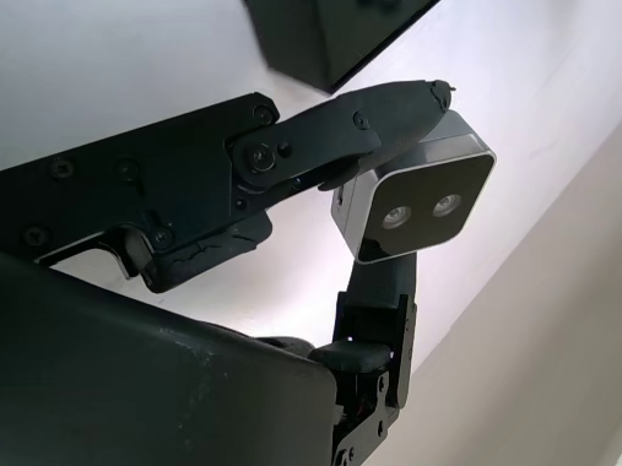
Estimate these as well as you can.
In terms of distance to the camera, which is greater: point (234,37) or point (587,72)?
Point (587,72)

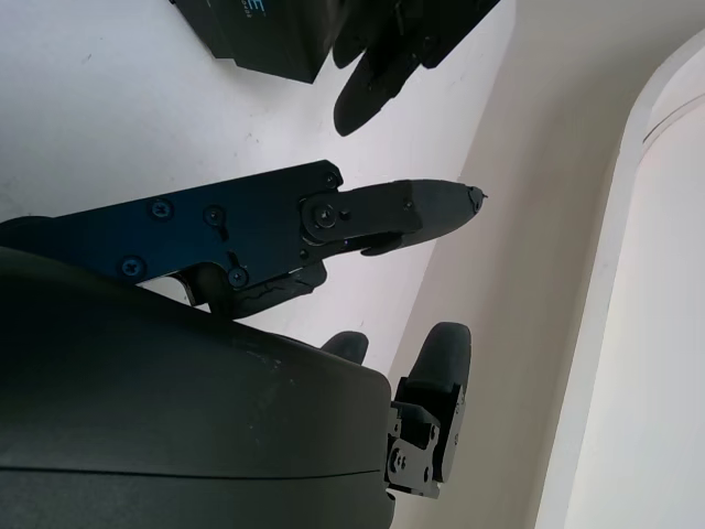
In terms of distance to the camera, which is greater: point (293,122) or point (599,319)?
Point (599,319)

